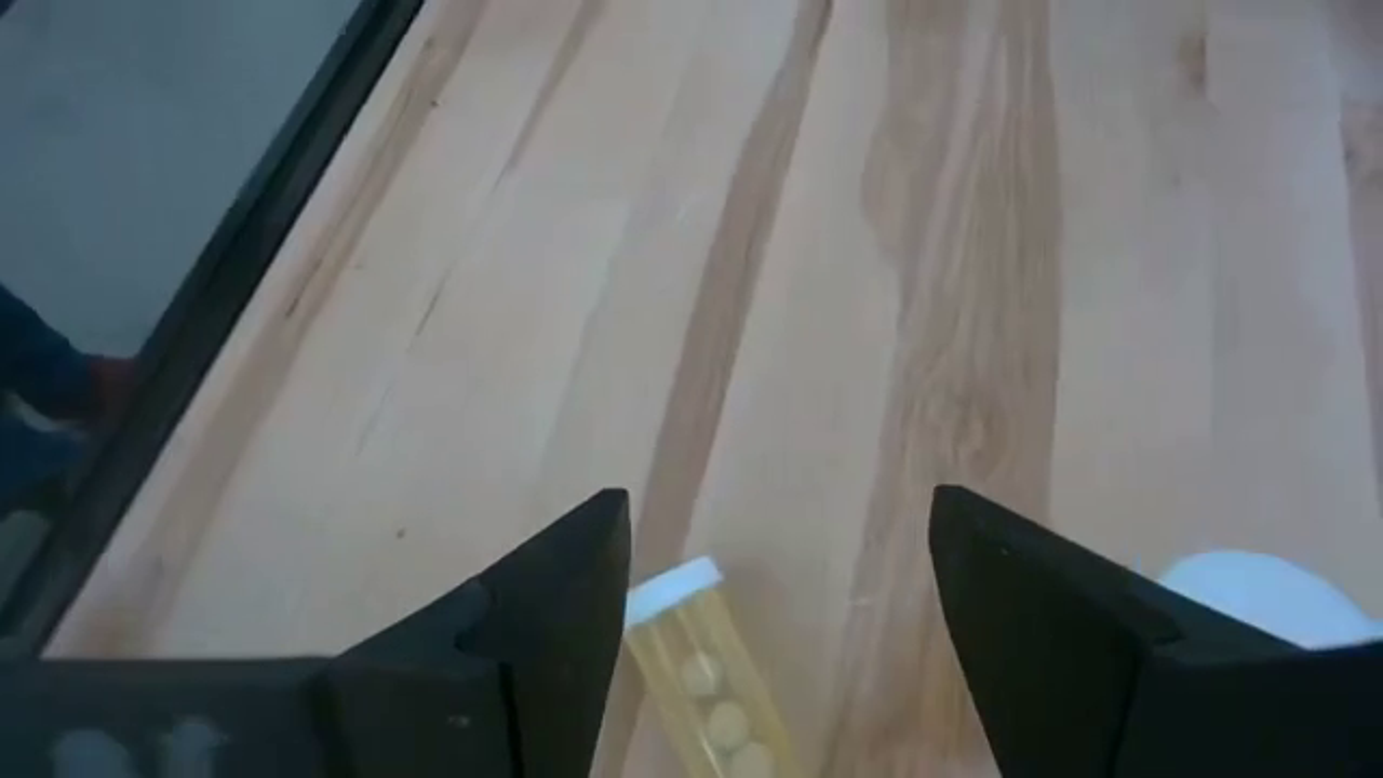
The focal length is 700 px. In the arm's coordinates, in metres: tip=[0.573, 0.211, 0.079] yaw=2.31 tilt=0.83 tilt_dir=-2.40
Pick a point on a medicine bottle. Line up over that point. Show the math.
Medicine bottle: at (705, 662)
Where the gripper would land: (745, 597)
Gap right in the image: about -0.009 m
Gap up in the image: about -0.016 m
Image right, in the arm's axes = (cos(yaw), sin(yaw)) = (cos(2.31), sin(2.31)) = (-0.674, 0.739)
Image up, in the arm's axes = (-sin(yaw), cos(yaw)) = (-0.739, -0.674)
Move = gap right * image right + gap up * image up = -0.009 * (-0.674, 0.739) + (-0.016) * (-0.739, -0.674) = (0.018, 0.004) m
Target = tip + move = (0.573, 0.211) + (0.018, 0.004) = (0.591, 0.215) m
Length of the move = sqrt(0.018^2 + 0.004^2) = 0.018 m
Lined up before moving (within 0.02 m)? 0.018 < 0.02, so yes
